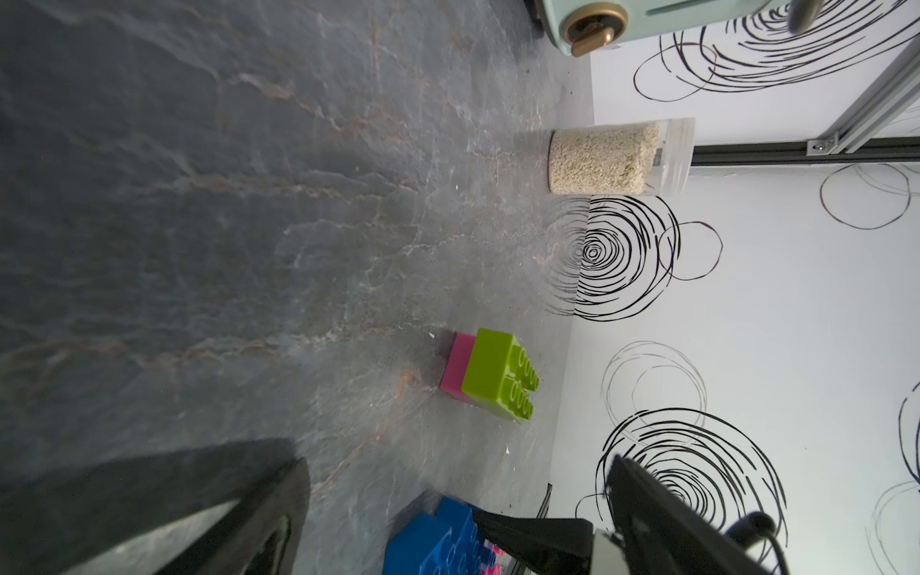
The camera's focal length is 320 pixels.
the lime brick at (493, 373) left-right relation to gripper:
right
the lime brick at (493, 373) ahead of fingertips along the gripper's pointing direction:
5.9 centimetres
